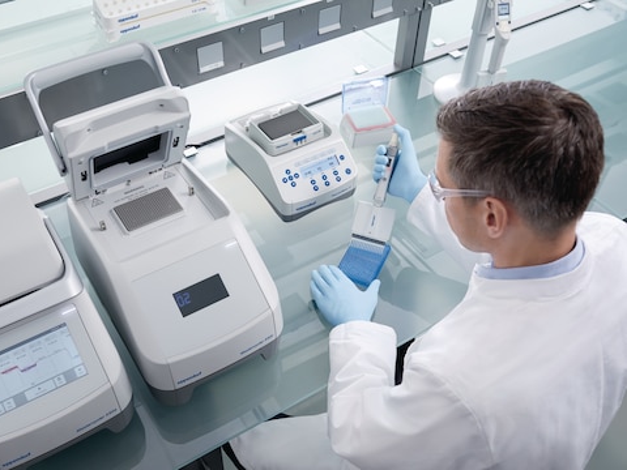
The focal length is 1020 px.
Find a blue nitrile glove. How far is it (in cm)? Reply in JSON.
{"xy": [402, 170], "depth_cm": 181.2}
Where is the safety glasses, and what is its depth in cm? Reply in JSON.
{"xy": [451, 192], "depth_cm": 138.8}
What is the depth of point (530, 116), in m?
1.286
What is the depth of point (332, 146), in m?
1.805
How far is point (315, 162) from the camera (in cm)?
179.1
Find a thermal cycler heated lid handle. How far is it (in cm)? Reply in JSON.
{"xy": [92, 85], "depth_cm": 162.6}
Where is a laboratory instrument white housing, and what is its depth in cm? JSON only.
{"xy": [157, 231], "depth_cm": 156.4}
